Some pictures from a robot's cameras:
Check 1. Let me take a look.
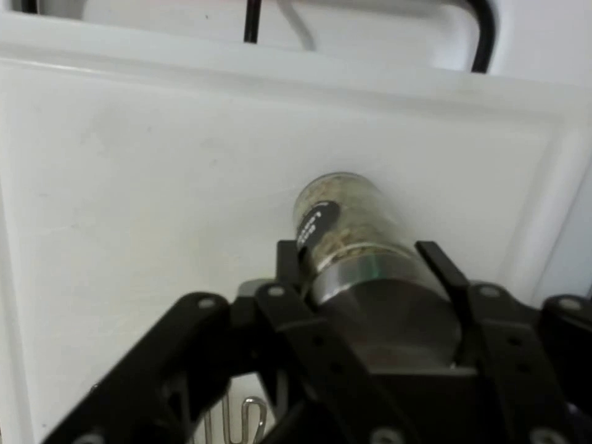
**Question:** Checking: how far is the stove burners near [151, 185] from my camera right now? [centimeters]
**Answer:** Depth: 21.0 cm.

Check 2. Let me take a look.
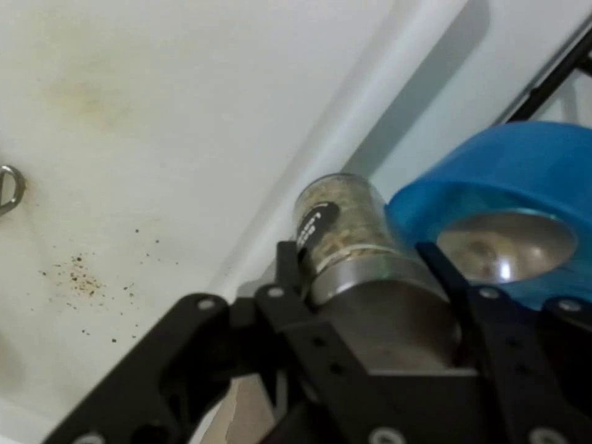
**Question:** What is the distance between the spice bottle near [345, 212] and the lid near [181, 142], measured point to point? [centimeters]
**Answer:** Around 9.0 cm, point to point.

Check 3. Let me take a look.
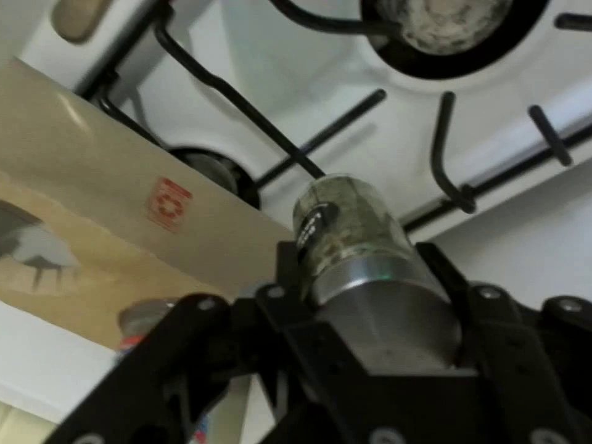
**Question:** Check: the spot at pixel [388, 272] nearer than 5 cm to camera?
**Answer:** Nope.

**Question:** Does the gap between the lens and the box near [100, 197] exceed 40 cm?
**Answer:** Nope.

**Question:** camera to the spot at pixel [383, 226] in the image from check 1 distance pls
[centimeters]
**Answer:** Estimated at 15.5 cm.

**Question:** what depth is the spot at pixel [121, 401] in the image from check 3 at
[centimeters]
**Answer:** 8.3 cm, roughly.

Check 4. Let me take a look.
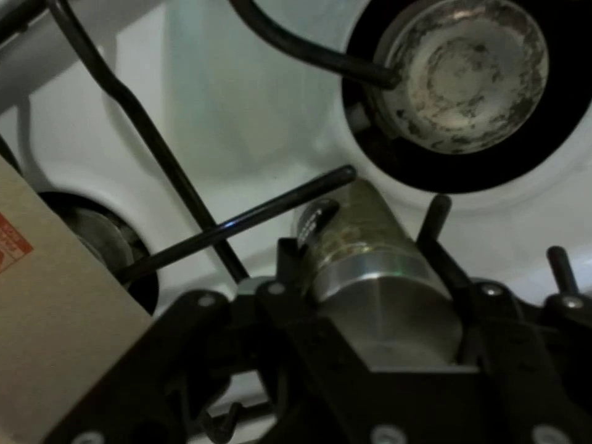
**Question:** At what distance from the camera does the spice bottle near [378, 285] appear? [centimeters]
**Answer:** Somewhere near 12.7 cm.

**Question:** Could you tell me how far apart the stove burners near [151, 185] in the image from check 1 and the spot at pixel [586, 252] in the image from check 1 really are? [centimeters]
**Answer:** Approximately 25.1 cm.

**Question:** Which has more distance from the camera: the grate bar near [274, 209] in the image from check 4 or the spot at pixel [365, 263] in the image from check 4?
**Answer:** The grate bar near [274, 209] in the image from check 4 is deeper.

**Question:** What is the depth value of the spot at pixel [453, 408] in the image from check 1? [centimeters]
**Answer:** It's about 8.8 cm away.

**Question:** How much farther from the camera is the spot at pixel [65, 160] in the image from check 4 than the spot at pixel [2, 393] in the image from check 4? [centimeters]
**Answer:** Around 9.8 cm deeper.

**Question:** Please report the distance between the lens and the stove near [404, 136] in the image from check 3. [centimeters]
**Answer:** It's about 31.3 cm away.

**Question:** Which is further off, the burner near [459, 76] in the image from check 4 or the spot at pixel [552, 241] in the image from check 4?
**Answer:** That would be the spot at pixel [552, 241] in the image from check 4.

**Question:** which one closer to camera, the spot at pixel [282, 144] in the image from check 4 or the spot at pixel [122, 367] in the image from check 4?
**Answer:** Closer: the spot at pixel [122, 367] in the image from check 4

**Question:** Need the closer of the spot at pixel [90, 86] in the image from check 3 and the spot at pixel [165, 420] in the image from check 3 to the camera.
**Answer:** The spot at pixel [165, 420] in the image from check 3, I think.

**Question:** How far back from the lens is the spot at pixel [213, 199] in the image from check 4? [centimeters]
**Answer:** It's 22.9 cm away.

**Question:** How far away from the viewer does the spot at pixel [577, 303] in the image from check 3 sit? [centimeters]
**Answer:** Roughly 12.1 cm from the viewpoint.

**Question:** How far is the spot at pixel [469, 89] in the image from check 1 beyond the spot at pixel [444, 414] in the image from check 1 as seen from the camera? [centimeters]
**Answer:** 10.9 cm more distance.

